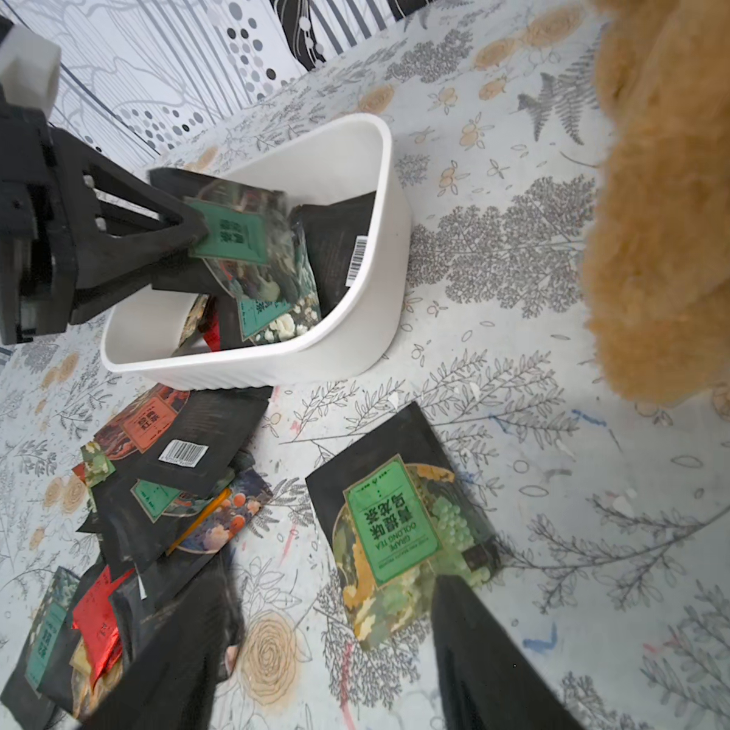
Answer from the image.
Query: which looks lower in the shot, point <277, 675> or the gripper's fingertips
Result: point <277, 675>
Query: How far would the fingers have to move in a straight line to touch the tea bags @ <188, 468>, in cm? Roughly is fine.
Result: 19
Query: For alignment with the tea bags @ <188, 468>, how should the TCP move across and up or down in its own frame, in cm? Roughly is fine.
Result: left 9, down 9
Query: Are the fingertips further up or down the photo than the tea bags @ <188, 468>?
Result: down
